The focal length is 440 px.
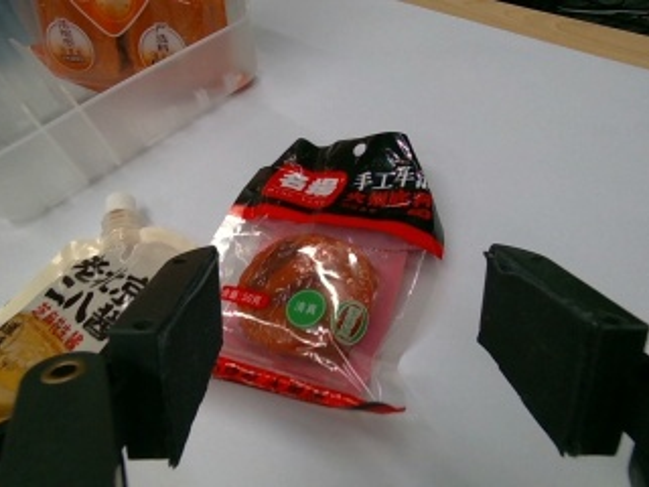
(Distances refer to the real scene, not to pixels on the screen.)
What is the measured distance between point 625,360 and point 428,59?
0.30 m

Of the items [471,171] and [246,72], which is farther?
[246,72]

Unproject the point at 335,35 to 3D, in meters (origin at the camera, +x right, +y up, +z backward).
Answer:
(0.009, 0.177, -0.375)

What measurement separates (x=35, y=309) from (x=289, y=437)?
0.484 feet

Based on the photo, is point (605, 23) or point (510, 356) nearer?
point (510, 356)

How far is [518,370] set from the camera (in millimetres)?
87

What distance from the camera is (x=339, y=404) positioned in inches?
6.20

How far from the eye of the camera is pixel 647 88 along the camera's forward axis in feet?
0.88

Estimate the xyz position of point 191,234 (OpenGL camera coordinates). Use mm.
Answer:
(-76, 5, -252)

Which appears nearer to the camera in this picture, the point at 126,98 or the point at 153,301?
the point at 153,301

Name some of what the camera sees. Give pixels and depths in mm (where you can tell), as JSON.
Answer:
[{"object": "red-and-black snack packet", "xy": [325, 274], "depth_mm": 190}, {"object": "clear plastic bin", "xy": [7, 153]}, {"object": "cream spouted sauce pouch", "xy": [37, 325], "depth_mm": 211}, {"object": "orange snack bag", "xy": [134, 33], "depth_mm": 310}]

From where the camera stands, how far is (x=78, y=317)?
0.668 ft

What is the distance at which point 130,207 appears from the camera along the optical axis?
0.25 metres

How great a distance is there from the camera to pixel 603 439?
0.235ft

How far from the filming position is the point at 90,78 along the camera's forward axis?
326 millimetres

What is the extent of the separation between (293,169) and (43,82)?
0.25 m

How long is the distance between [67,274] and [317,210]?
13.7 centimetres

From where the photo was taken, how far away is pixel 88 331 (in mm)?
198
